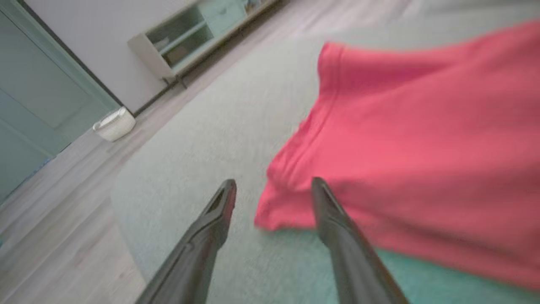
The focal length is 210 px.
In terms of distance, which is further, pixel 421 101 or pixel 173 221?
pixel 173 221

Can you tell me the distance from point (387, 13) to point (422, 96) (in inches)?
57.95

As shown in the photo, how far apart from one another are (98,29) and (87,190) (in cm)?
121.7

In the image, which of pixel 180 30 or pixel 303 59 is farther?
pixel 180 30

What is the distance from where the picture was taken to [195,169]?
26.4cm

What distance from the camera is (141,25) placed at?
168.9cm

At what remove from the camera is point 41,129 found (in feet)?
6.455

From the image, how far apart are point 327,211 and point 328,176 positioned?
0.045m

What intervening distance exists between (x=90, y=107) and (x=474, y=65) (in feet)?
9.332

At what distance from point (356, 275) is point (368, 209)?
0.207 feet

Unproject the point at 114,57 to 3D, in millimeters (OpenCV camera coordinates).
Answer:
(-1262, -907, 1639)

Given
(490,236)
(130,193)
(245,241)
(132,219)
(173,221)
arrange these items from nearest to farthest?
(490,236), (245,241), (173,221), (132,219), (130,193)

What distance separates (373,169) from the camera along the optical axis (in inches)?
4.50

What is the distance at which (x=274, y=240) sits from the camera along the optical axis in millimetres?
156

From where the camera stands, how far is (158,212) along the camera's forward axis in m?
0.257

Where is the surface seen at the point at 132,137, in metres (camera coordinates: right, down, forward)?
(-1.116, -0.258, 1.662)

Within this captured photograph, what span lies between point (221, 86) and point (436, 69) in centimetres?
37.5

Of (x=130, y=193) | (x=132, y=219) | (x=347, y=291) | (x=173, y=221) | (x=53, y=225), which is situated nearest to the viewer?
(x=347, y=291)

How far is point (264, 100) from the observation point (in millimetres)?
284

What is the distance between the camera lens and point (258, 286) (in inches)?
5.68

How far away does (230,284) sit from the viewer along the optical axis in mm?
156

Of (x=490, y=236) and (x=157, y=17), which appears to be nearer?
(x=490, y=236)

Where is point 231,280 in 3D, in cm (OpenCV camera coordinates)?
(-3.0, 8.5, 15.8)
